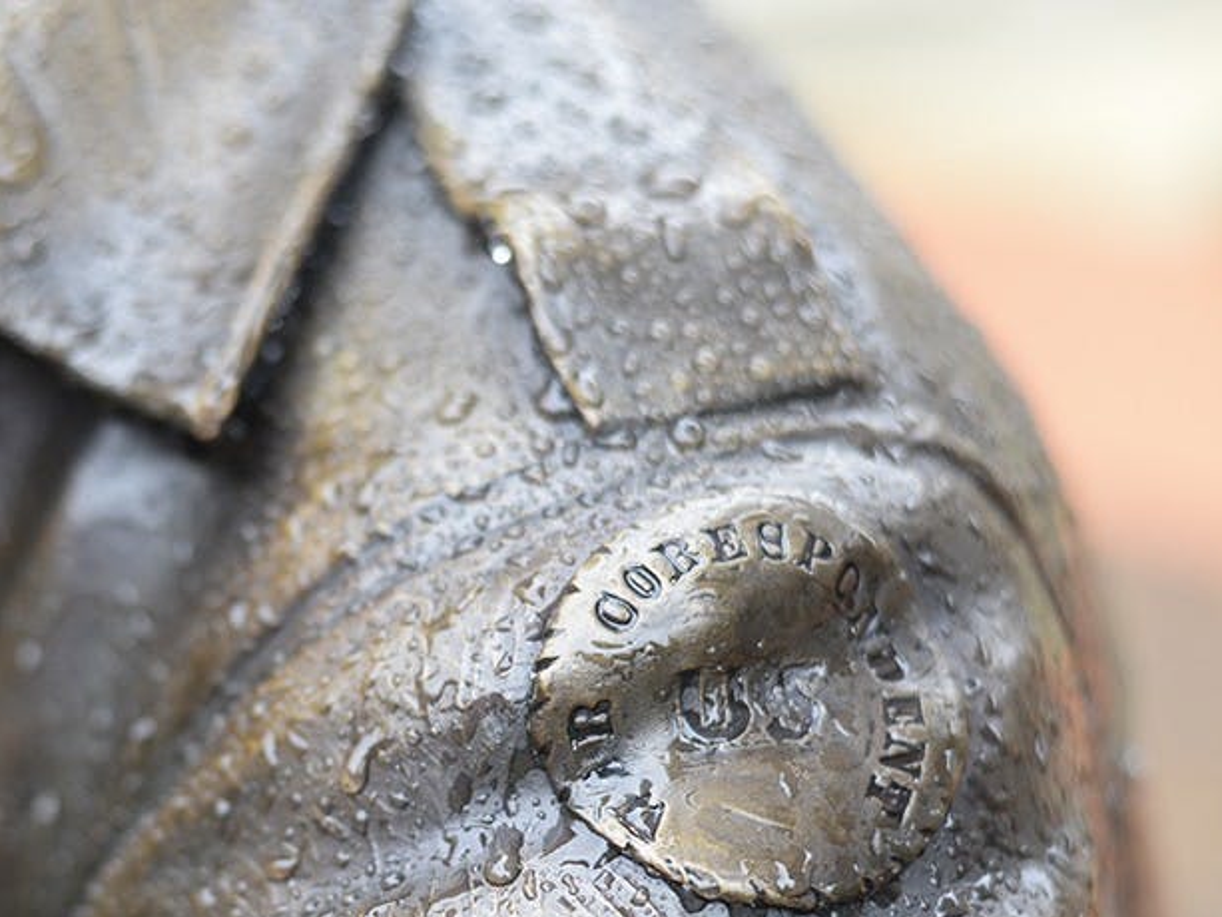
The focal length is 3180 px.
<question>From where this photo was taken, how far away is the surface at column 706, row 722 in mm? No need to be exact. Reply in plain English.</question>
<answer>Estimated at 456 mm.</answer>
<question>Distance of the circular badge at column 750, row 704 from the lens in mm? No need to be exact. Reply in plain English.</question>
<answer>It's about 458 mm away.</answer>
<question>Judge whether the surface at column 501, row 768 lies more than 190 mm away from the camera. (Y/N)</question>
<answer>Y</answer>
